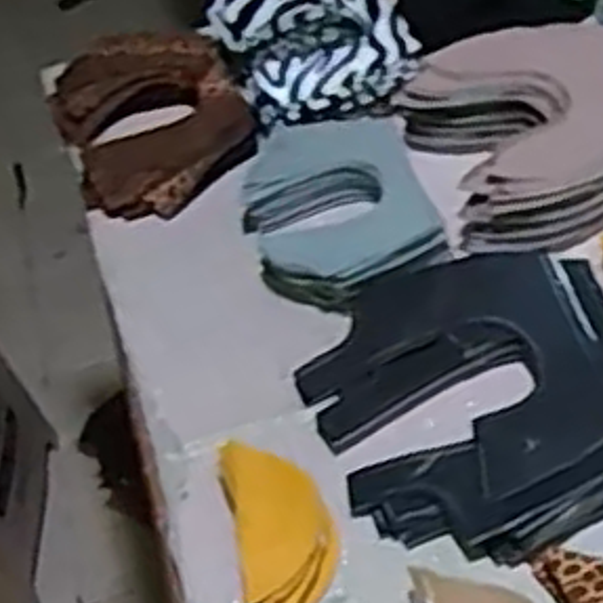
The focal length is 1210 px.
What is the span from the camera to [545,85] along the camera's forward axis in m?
0.848

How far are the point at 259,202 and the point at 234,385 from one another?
0.153 meters

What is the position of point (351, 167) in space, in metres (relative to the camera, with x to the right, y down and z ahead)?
(0.036, -0.094, 0.845)

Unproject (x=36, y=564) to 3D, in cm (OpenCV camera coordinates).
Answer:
(-32.3, 32.3, 151.7)

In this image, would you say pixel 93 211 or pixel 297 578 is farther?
pixel 93 211

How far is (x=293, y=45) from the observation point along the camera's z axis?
962mm

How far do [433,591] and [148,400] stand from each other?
23.4cm

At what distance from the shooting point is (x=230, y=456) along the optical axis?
0.712 metres

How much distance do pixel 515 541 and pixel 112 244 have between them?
38.8cm

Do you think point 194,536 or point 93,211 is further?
point 93,211

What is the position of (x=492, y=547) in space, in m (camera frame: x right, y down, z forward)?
(0.102, 0.132, 0.637)

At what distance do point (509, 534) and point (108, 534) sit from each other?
3.360ft

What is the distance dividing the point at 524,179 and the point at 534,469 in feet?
0.710

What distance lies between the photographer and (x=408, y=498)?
672 mm

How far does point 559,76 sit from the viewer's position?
851 millimetres

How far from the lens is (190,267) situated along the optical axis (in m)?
0.845

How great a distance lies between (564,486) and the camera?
0.641m

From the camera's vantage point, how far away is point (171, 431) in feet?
2.467

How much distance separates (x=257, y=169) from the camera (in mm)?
877

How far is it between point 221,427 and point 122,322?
123 millimetres
